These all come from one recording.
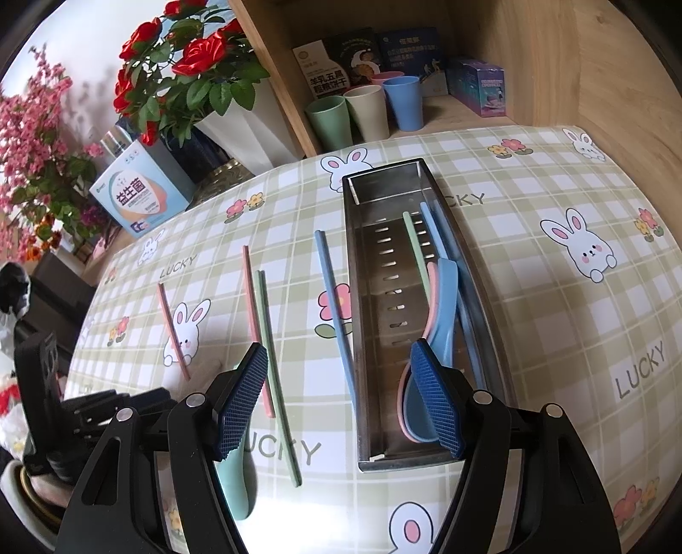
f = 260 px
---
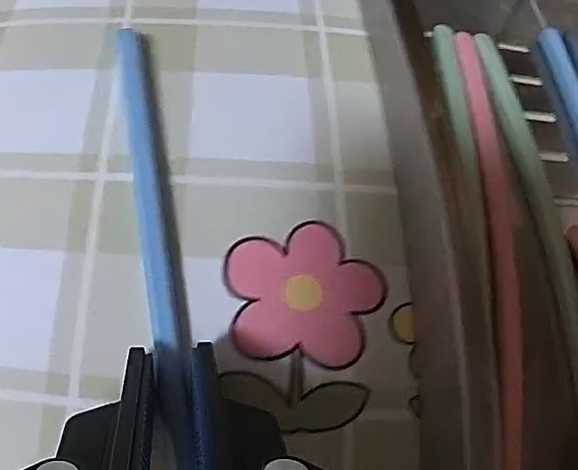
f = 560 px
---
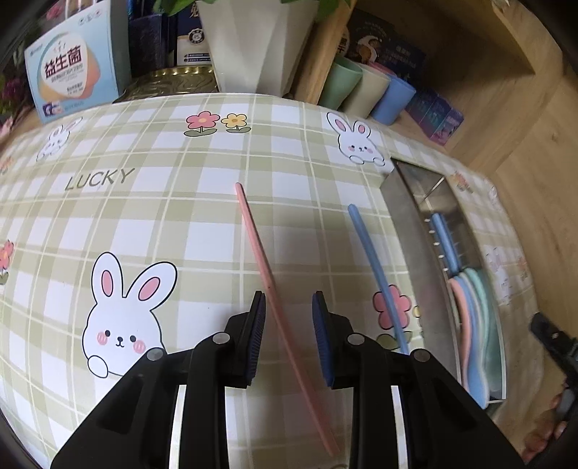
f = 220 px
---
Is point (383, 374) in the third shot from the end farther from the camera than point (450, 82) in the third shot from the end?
No
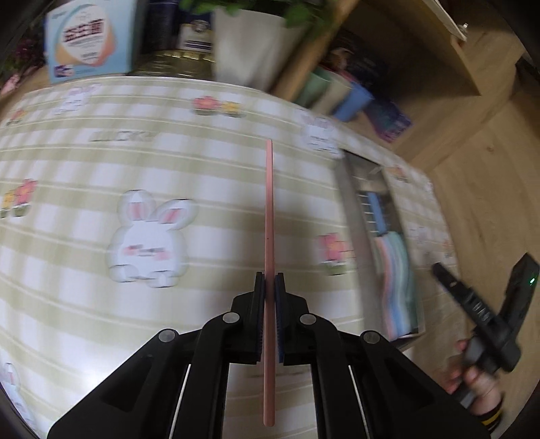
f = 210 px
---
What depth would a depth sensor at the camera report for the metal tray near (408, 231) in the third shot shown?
7.1 inches
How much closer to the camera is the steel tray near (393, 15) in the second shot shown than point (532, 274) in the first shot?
2.2 inches
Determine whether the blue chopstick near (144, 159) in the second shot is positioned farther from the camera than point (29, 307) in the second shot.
Yes
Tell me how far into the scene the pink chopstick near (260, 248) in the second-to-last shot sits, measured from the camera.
6.3 inches
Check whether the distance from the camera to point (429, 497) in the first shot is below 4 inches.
No
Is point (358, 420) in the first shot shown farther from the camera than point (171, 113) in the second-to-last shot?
No
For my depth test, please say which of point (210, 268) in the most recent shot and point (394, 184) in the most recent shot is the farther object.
Point (394, 184) in the most recent shot
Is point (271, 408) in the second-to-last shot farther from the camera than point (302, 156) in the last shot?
No
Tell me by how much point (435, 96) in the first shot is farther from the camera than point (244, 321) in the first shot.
9.9 inches
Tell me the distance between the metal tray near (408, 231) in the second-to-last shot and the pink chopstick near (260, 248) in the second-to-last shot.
5.2 inches
